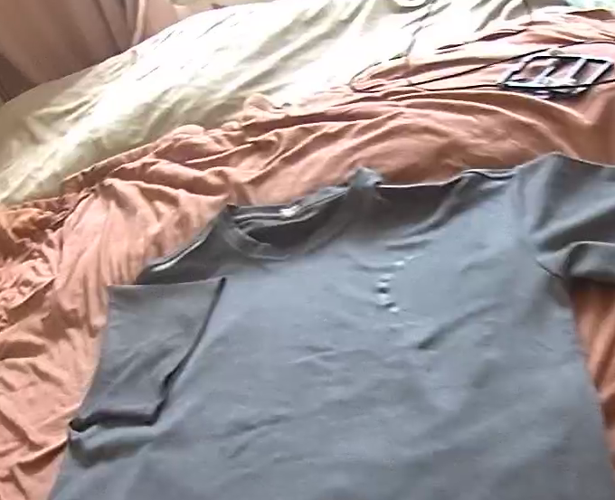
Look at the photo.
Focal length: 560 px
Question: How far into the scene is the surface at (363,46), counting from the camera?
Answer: The camera sees the surface at (363,46) at a depth of 1126 millimeters.

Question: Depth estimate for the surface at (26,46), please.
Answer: The surface at (26,46) appears at a camera distance of 1629 millimeters.

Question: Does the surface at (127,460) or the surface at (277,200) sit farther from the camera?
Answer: Of the surface at (127,460) and the surface at (277,200), the more distant from the viewpoint is the surface at (277,200).

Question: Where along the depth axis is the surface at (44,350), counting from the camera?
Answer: The estimated depth of the surface at (44,350) from the camera is 819 millimeters.

